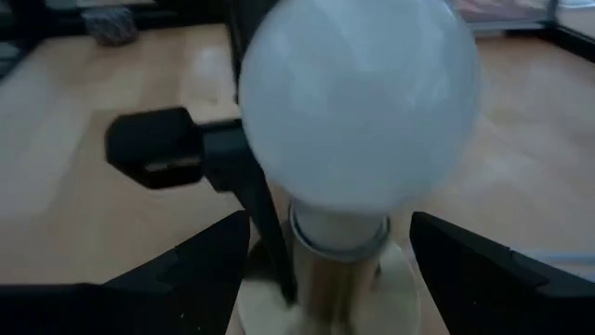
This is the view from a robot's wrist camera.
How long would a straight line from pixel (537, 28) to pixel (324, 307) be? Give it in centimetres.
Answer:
51.5 cm
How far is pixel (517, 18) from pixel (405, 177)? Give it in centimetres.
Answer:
51.2 cm
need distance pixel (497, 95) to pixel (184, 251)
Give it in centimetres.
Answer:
36.9 cm
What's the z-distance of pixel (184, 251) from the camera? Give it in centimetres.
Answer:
7.4 cm
